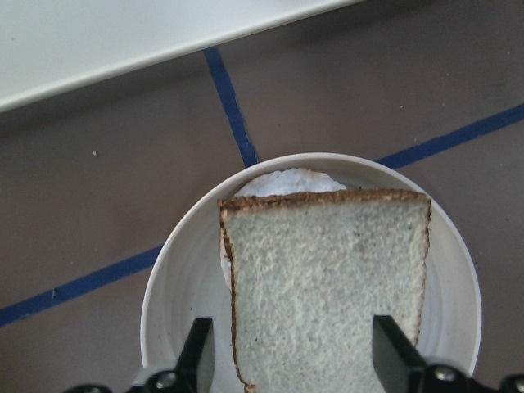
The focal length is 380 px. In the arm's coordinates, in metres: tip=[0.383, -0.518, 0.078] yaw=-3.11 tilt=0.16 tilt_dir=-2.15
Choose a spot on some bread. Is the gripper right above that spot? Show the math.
Bread: pixel (327, 279)
Where the gripper would land: (280, 311)
Error right in the picture: about 0.024 m
Error up in the picture: about 0.015 m
Picture right, in the arm's axes = (cos(yaw), sin(yaw)) = (cos(-3.11), sin(-3.11)) = (-1.000, -0.032)
Picture up, in the arm's axes = (-sin(yaw), cos(yaw)) = (0.032, -1.000)
Move = error right * picture right + error up * picture up = 0.024 * (-1.000, -0.032) + 0.015 * (0.032, -1.000) = (-0.024, -0.016) m
Target = tip + move = (0.383, -0.518) + (-0.024, -0.016) = (0.359, -0.534) m
Length of the move = sqrt((-0.024)^2 + (-0.016)^2) = 0.029 m
Lined up (within 0.02 m)? 0.029 >= 0.02, so no
